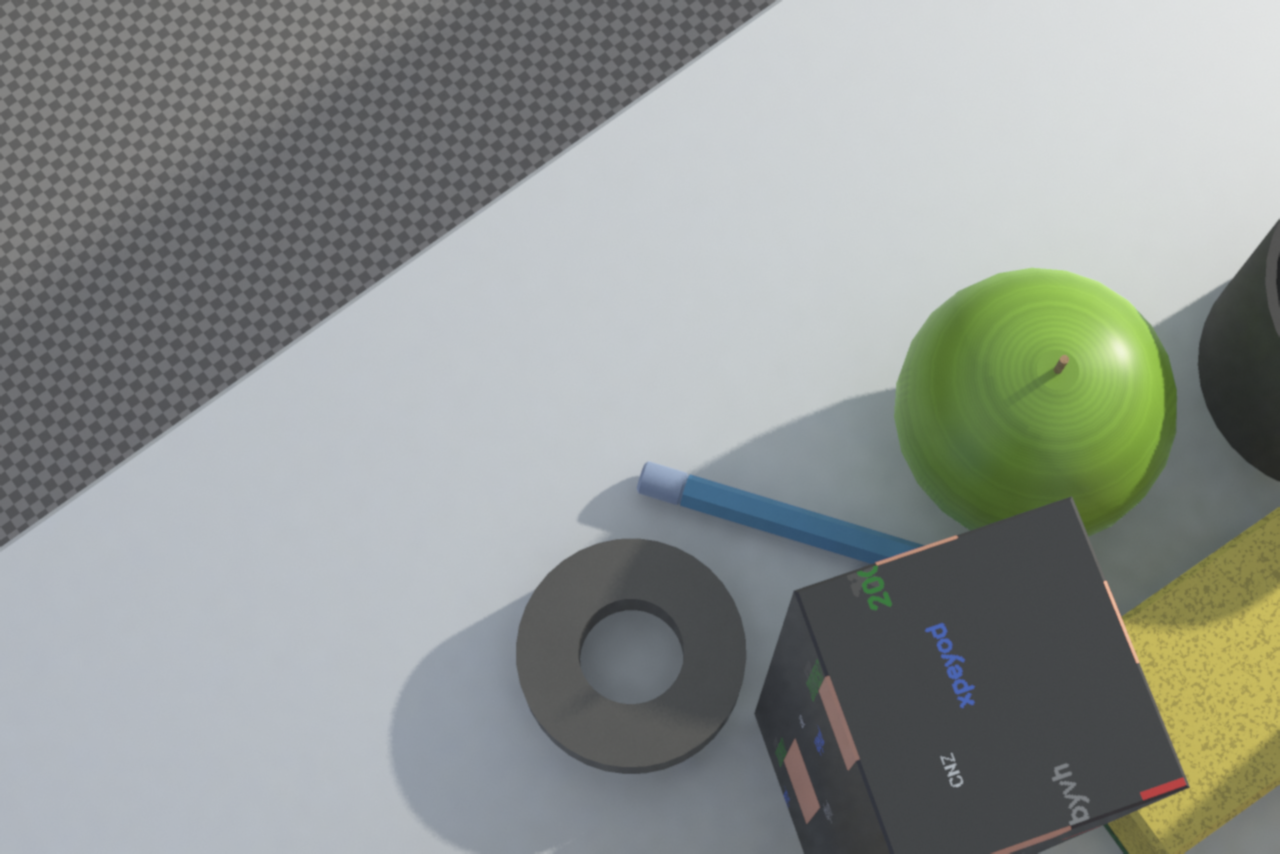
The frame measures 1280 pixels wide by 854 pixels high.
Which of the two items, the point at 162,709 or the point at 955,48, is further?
the point at 955,48

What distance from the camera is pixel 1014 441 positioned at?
1.980 feet

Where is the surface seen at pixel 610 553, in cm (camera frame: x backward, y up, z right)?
(-65.0, -3.9, -0.9)

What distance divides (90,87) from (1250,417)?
1.19m

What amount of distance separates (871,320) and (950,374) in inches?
3.12

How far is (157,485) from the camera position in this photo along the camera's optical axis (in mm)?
676

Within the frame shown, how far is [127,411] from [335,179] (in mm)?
235

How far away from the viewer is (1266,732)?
612mm

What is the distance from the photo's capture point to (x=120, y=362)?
158.3 cm

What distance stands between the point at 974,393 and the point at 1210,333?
10.7 centimetres

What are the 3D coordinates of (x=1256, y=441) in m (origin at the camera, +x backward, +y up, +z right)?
(-0.659, -0.004, 0.191)

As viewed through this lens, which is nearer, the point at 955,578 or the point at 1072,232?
the point at 955,578

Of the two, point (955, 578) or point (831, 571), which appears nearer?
point (955, 578)

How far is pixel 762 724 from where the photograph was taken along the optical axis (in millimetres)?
639

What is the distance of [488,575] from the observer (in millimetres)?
667

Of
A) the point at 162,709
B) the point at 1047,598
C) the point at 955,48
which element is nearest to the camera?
the point at 1047,598

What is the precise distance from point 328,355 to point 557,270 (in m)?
0.08

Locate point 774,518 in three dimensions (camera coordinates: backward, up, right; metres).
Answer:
(-0.661, -0.028, 0.042)

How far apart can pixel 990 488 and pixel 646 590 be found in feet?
0.36

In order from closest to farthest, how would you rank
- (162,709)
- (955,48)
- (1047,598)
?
(1047,598)
(162,709)
(955,48)

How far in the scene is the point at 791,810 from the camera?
0.64m

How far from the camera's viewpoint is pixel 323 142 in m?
1.63

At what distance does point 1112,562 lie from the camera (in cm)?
66.7
